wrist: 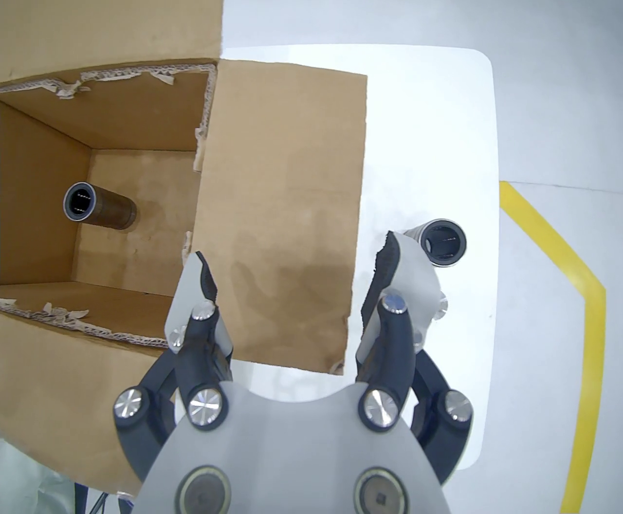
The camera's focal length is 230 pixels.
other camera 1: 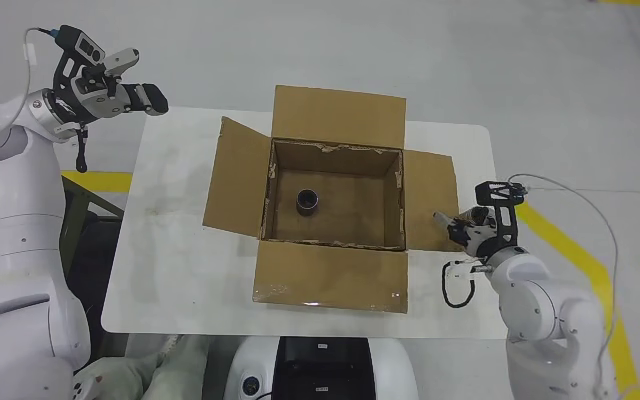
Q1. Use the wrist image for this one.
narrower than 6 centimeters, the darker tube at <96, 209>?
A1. yes

